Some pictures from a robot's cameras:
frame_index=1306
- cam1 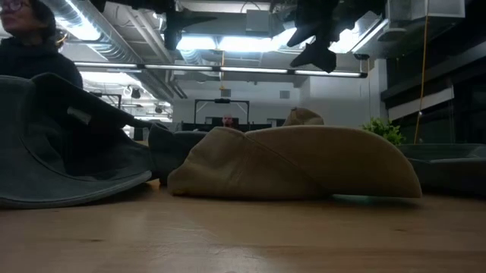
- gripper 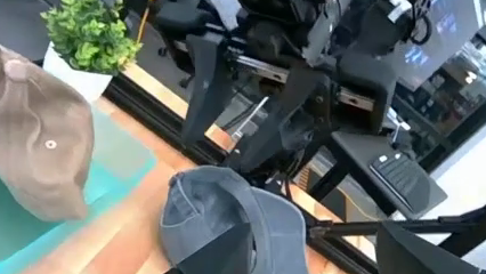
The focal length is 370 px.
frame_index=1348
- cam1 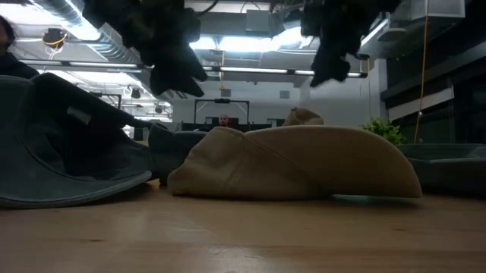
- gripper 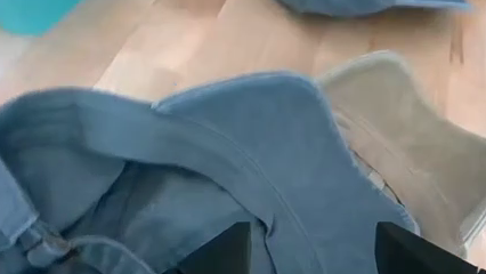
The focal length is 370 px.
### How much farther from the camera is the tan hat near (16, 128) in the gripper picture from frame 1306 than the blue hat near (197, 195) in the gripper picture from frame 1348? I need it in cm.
8.2 centimetres.

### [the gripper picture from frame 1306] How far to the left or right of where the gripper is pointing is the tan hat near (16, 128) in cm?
Left by 23.2 centimetres.

